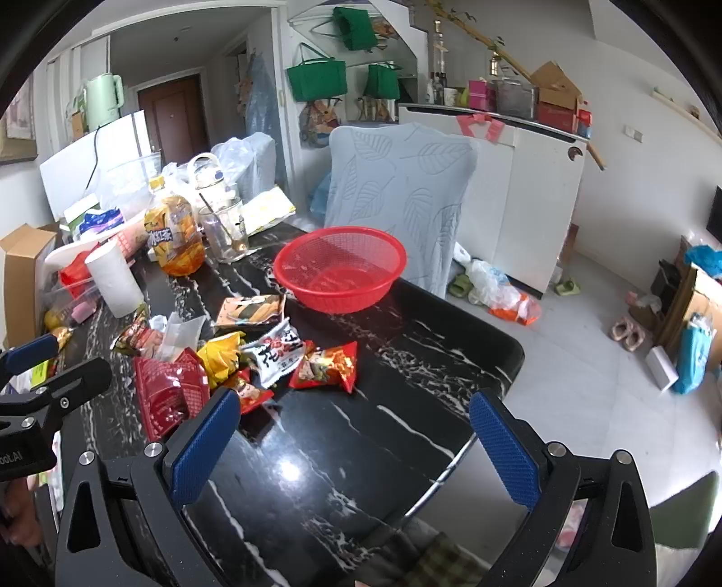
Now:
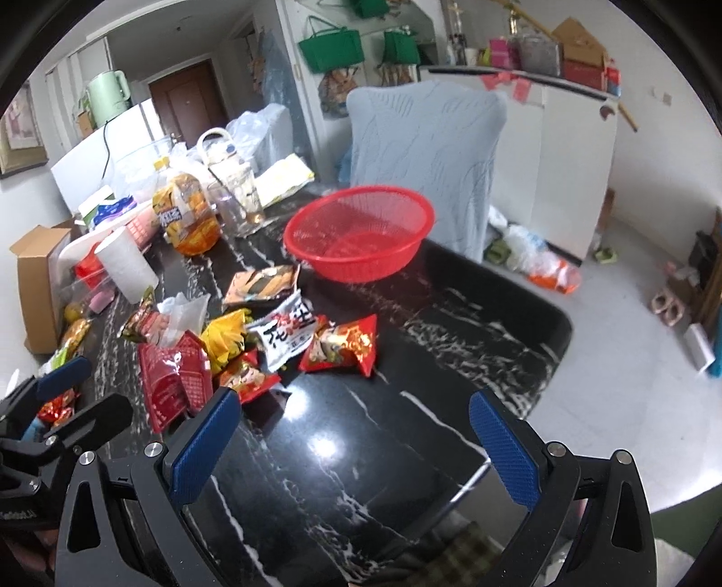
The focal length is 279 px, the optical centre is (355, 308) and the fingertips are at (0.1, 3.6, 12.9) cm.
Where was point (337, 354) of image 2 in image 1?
[324, 373]
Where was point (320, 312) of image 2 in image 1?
[306, 338]
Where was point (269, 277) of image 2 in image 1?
[257, 304]
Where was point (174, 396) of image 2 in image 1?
[173, 407]
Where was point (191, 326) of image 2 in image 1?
[188, 343]
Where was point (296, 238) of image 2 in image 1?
[283, 270]
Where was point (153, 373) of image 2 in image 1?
[152, 385]
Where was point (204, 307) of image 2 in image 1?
[199, 327]
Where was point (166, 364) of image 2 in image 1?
[166, 377]
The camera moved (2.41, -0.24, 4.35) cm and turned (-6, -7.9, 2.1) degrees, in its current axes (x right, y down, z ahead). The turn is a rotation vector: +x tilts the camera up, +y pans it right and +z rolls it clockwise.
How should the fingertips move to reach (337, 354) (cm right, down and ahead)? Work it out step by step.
Match in image 1: (324, 373)
Lens distortion: small
Corrected for the turn = (324, 373) rotated by (6, 7.9, -2.1) degrees = (365, 343)
Disparity in x = 365 - 337 = 28 px
Pixels from centre = 365 - 355 = 10 px
Depth = (focal length · move right - pixels from centre · move ahead) / disparity = (279 · 2.41 - 10 · 4.35) / 28 = (672.39 - 43.5) / 28 = 628.89 / 28 = 22.5 cm
Right of the camera = (x - centre x) · depth / focal length = (337 - 355) · 22.5 / 279 = -1.5 cm
Down from the camera = (y - centre y) · depth / focal length = (354 - 308) · 22.5 / 279 = 3.7 cm
Offset = (right, down, depth) - fingertips = (-1.5, 3.7, 22.5) - (0.1, 3.6, 12.9) = (-1.6, 0.1, 9.6) cm
Between the fingers? no
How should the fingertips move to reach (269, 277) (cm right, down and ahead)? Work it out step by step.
Match in image 1: (257, 304)
Lens distortion: small
Corrected for the turn = (257, 304) rotated by (6, 7.9, -2.1) degrees = (297, 278)
Disparity in x = 297 - 269 = 28 px
Pixels from centre = 297 - 355 = -58 px
Depth = (focal length · move right - pixels from centre · move ahead) / disparity = (279 · 2.41 - (-58) · 4.35) / 28 = (672.39 - (-252.3)) / 28 = 924.69 / 28 = 33.0 cm
Right of the camera ≈ -10.6 cm
Down from the camera ≈ -3.8 cm
Offset = (right, down, depth) - fingertips = (-10.6, -3.8, 33.0) - (0.1, 3.6, 12.9) = (-10.7, -7.4, 20.1) cm
Between the fingers? no
